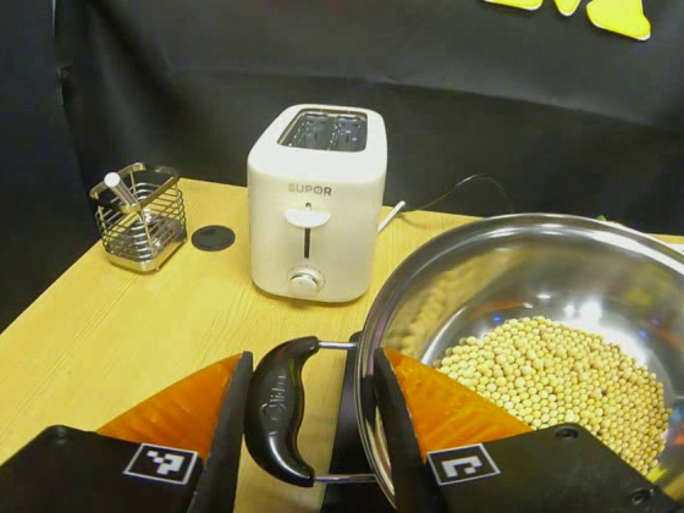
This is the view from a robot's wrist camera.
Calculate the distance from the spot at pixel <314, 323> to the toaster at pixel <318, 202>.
Around 5.3 inches, point to point.
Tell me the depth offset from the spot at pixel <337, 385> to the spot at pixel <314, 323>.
2.4 inches, approximately.
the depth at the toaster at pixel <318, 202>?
12.4 inches, roughly.
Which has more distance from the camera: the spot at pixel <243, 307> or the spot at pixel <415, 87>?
The spot at pixel <415, 87>.
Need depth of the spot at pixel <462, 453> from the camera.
Looks like 3.1 inches.
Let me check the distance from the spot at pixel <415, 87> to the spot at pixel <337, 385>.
That's roughly 19.3 inches.
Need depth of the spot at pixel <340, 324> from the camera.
14.6 inches or so.
